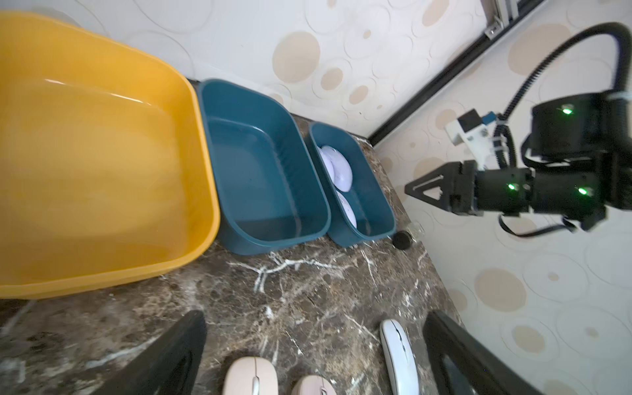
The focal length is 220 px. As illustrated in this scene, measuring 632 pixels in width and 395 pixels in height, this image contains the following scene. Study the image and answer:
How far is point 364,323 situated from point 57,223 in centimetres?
39.0

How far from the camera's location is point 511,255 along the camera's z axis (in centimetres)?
55.2

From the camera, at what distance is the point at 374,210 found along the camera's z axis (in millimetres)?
492

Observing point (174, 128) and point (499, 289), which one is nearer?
point (174, 128)

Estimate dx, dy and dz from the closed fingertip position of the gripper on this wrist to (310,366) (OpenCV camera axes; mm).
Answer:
(-4, 145, 179)

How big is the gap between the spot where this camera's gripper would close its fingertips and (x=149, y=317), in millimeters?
193

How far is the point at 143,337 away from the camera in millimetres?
194

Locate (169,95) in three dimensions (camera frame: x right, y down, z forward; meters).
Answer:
(-0.187, -0.124, 0.289)

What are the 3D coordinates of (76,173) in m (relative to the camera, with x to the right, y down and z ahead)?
(-0.232, -0.022, 0.216)

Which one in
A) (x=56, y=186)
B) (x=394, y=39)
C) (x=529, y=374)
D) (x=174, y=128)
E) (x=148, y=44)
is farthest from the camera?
(x=529, y=374)

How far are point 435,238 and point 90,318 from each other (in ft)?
2.45

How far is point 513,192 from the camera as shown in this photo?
0.28 m

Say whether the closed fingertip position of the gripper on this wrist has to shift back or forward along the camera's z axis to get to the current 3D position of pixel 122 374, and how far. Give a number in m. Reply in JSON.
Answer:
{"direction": "back", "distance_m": 0.033}

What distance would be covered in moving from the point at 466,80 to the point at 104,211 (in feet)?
2.68

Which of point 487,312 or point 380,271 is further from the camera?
point 487,312

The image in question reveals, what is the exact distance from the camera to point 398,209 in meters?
0.65

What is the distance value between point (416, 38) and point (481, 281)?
1.985ft

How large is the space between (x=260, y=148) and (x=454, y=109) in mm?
580

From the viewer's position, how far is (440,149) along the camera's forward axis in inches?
26.23

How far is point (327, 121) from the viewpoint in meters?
0.66

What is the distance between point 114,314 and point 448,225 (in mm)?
734

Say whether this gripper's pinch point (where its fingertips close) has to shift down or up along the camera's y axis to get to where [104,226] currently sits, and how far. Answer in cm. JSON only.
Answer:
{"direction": "up", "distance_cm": 2.4}

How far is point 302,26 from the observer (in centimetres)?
40.7

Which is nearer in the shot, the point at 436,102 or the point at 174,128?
the point at 174,128

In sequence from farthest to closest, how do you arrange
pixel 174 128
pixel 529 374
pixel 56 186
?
pixel 529 374
pixel 174 128
pixel 56 186

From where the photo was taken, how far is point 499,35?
1.815 feet

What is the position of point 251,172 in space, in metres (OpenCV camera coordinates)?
(-0.099, -0.038, 0.358)
